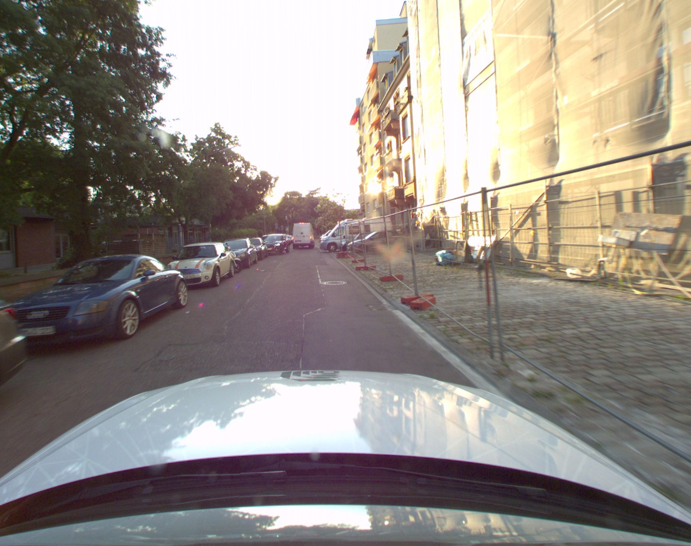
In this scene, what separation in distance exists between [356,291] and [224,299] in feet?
11.3

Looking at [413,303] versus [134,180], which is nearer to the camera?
[413,303]

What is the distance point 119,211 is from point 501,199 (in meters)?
15.9

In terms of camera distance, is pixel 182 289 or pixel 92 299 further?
pixel 182 289

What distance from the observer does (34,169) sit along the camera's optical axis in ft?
32.3

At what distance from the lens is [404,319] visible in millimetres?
6780

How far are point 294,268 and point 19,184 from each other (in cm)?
1048

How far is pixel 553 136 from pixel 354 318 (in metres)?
10.7

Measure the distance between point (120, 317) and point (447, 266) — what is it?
11.3 m

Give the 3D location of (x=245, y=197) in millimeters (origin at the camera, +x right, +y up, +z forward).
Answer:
(-9931, 7199, 33800)

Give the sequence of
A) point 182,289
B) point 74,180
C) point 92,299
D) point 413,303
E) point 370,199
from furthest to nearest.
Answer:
point 370,199
point 74,180
point 182,289
point 413,303
point 92,299

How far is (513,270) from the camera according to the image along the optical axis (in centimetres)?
1134

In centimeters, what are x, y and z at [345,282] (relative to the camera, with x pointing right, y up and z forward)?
(-8, -27, 1166)

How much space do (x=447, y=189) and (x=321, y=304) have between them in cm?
1276

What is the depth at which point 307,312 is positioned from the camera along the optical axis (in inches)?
286

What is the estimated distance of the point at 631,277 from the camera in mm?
8741

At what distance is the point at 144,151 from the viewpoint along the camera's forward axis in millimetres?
10156

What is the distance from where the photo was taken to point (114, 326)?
526 centimetres

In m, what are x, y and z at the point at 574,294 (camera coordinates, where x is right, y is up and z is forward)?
(4.47, -0.38, 7.85)

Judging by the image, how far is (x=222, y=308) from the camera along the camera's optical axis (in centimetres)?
785

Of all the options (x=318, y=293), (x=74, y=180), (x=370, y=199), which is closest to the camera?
(x=318, y=293)

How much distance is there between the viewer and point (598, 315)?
624 centimetres

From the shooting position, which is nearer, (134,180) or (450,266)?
(134,180)
